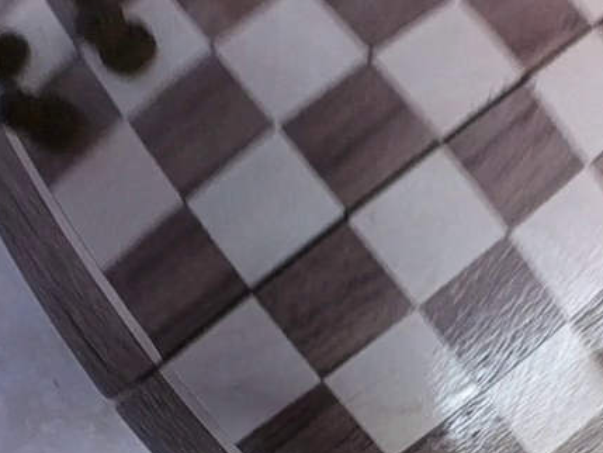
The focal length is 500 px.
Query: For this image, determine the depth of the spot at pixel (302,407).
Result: about 12.4 cm
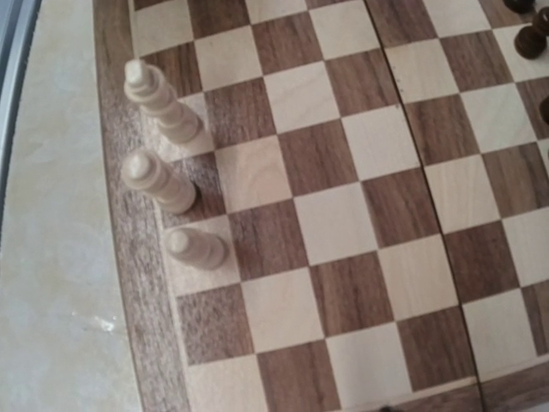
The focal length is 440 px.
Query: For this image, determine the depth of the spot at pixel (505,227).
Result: about 17.6 cm
